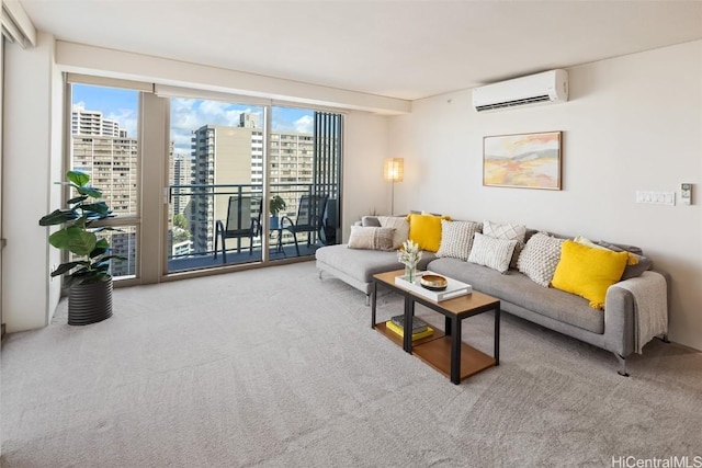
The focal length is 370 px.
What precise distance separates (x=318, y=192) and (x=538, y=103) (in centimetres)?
320

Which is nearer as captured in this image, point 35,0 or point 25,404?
point 25,404

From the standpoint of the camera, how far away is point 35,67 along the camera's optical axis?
9.75ft

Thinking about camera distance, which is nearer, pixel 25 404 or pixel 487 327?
pixel 25 404

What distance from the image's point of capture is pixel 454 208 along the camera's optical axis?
16.3ft

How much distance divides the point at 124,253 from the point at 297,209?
2.35m

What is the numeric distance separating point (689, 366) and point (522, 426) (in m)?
1.66

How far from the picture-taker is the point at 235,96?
4629 mm

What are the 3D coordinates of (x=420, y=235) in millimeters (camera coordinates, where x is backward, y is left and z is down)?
(-4578, -855, 13)

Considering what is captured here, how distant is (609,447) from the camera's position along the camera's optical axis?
1.86 m

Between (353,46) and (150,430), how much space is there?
312 cm

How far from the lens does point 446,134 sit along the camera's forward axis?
4992 mm

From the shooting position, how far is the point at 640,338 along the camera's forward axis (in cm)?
257

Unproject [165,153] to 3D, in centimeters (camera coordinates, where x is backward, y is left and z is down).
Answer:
(-439, 219, -94)

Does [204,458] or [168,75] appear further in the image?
[168,75]

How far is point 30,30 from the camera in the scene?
9.21 ft

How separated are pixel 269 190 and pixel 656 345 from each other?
448 centimetres

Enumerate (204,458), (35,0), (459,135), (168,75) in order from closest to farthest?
(204,458)
(35,0)
(168,75)
(459,135)

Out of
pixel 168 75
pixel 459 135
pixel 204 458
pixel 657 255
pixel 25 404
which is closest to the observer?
pixel 204 458

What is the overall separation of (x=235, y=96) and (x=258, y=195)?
1.32 metres

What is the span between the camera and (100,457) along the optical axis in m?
1.75

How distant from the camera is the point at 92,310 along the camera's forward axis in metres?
3.26

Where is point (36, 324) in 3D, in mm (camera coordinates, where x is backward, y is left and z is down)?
(-3129, 2635, 763)
